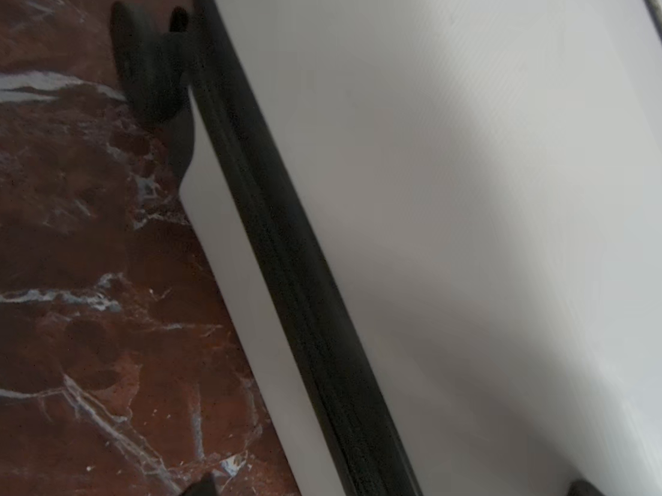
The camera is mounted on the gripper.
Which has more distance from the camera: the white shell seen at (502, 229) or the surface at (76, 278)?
surface at (76, 278)

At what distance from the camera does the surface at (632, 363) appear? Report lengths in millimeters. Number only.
78

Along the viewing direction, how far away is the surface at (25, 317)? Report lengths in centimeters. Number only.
21.8

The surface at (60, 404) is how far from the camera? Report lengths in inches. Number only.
8.3

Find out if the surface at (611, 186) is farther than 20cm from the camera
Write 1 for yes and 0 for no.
0

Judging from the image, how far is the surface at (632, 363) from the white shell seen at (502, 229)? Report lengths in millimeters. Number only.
40

